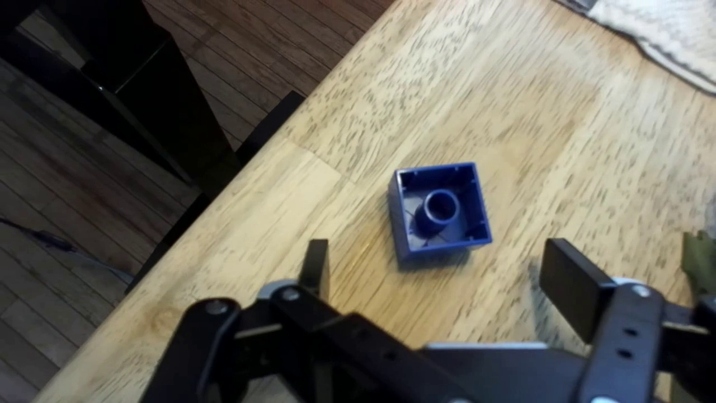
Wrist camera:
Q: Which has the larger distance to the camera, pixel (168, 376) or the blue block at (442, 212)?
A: The blue block at (442, 212).
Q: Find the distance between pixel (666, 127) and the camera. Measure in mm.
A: Approx. 190 mm.
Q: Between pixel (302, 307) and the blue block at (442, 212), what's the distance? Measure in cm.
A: Approx. 7.0 cm.
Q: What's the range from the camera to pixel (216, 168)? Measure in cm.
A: Approx. 78.2 cm.
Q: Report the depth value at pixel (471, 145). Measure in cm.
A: Approx. 18.0 cm.
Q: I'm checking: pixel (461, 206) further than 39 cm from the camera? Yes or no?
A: No.
